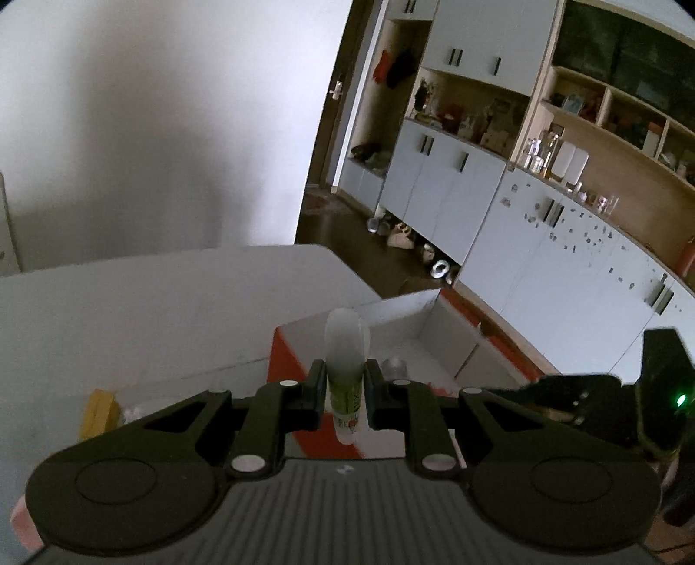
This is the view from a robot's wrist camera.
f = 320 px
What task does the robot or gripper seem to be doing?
It seems to be moving a small tube-shaped item into or out of an open box on the table.
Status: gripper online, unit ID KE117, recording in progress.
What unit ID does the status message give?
KE117
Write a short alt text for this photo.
A wrist-camera view of a dark gripper above a table, with white cabinets along the far side of the room.
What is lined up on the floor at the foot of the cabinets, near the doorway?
Shoes
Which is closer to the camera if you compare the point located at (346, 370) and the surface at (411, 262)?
The point located at (346, 370), it seems.
